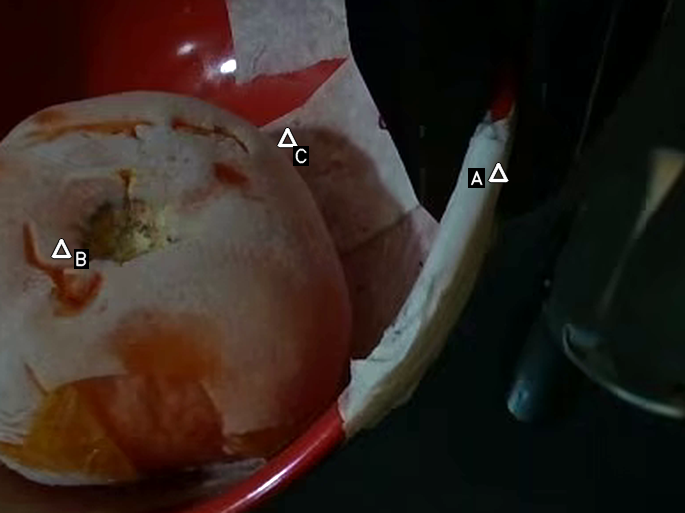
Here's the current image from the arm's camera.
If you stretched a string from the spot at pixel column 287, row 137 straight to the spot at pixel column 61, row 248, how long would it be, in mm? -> Approximately 60 millimeters.
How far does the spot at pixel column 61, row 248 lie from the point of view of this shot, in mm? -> Approximately 119 millimeters.
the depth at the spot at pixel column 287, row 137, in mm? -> Close to 162 millimeters.
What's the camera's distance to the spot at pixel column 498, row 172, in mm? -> Roughly 74 millimeters from the viewpoint.
